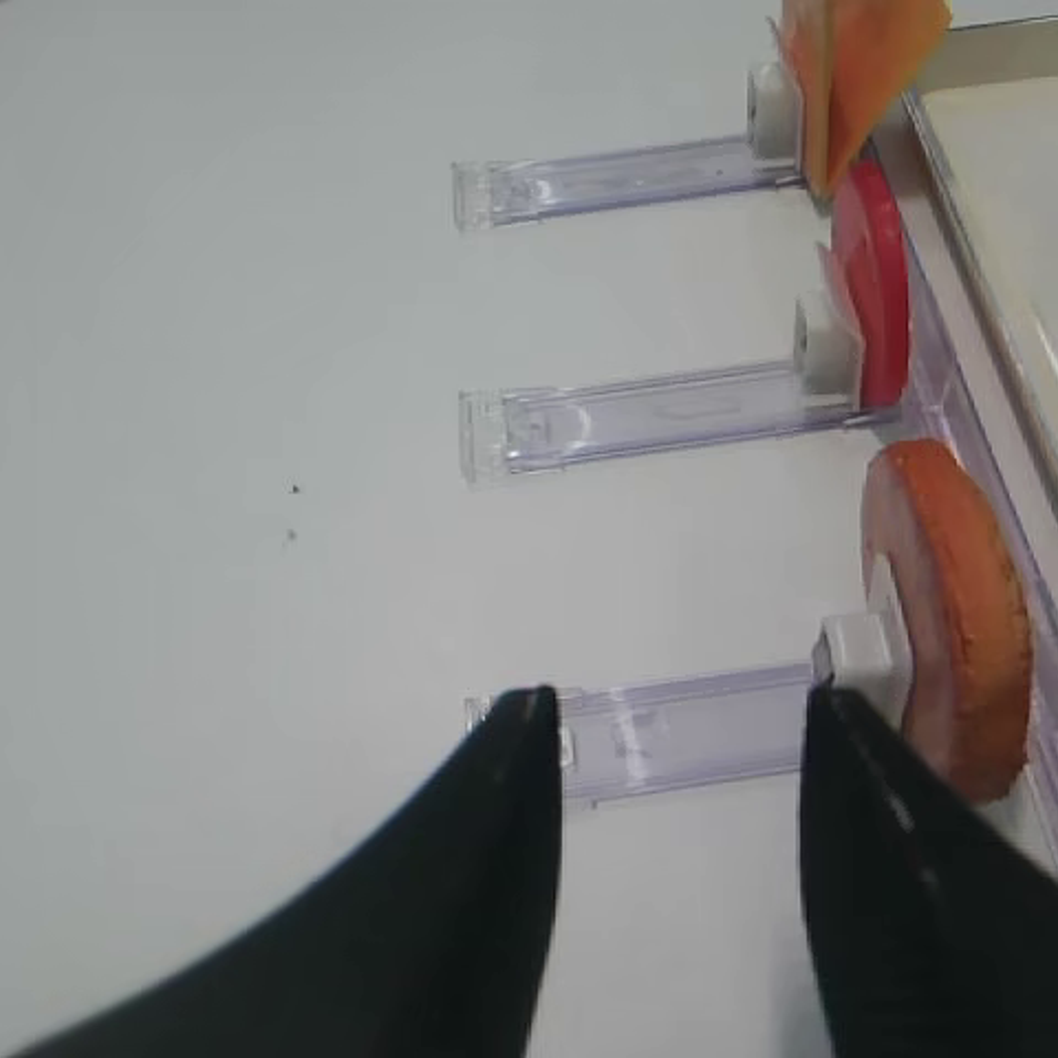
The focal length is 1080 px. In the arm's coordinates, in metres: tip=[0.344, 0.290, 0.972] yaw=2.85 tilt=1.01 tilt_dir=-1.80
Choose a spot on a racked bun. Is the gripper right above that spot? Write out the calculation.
Racked bun: at (951, 620)
Where the gripper would land: (751, 1049)
Error right in the image ≈ 0.052 m
Error up in the image ≈ 0.070 m
Image right, in the arm's axes = (cos(yaw), sin(yaw)) = (cos(2.85), sin(2.85)) = (-0.958, 0.287)
Image up, in the arm's axes = (-sin(yaw), cos(yaw)) = (-0.287, -0.958)
Move = error right × image right + error up × image up = 0.052 × (-0.958, 0.287) + 0.070 × (-0.287, -0.958) = (-0.070, -0.052) m
Target = tip + move = (0.344, 0.290) + (-0.070, -0.052) = (0.274, 0.238) m
Length of the move = √((-0.070)² + (-0.052)²) = 0.087 m
Lined up (within 0.02 m)? 0.087 ≥ 0.02, so no
